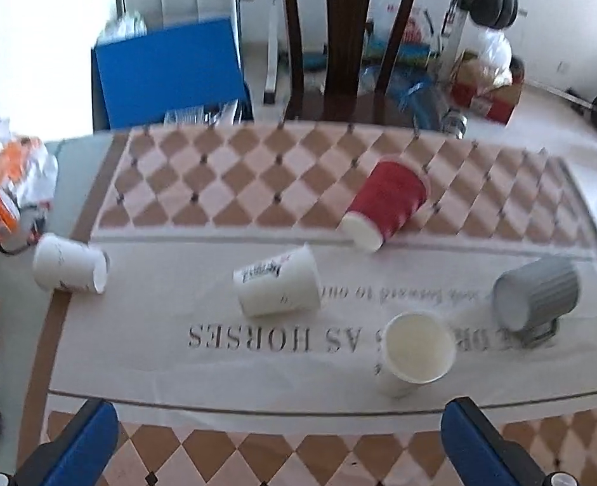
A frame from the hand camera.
### How far is pixel (550, 306) from me, looking through this camera? Answer in a sentence.
That's 41.3 centimetres.

### How far is pixel (202, 91) from me, looking through this camera? Answer in a sentence.
That's 114.9 centimetres.

### How far is pixel (541, 190) from me, looking through this camera? Answer in a sentence.
That's 63.4 centimetres.

### How far is pixel (316, 163) from me, looking through this camera? Answer in a sentence.
That's 62.4 centimetres.

### How far is pixel (452, 62) from me, looking through this camera? Answer in a sentence.
That's 204.9 centimetres.

### How far is pixel (412, 74) from me, looking through this camera? Answer in a sentence.
That's 191.3 centimetres.

